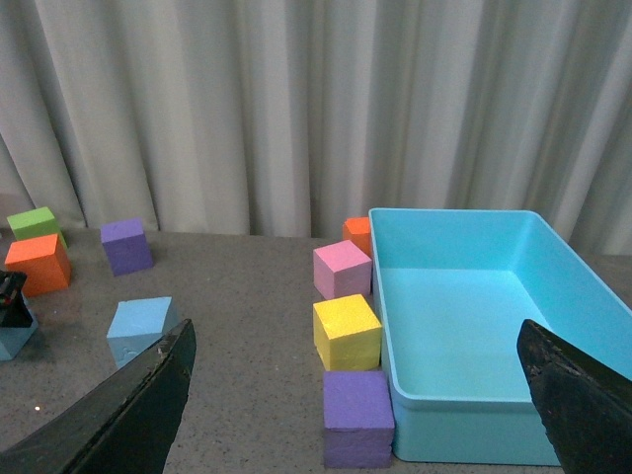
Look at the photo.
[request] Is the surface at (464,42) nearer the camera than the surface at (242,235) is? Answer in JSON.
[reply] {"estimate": true}
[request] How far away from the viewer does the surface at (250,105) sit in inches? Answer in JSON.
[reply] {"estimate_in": 24.8}
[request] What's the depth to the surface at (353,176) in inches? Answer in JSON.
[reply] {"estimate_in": 26.6}
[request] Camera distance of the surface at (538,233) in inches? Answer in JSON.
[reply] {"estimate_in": 21.5}
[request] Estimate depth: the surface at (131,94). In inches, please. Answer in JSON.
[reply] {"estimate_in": 24.3}
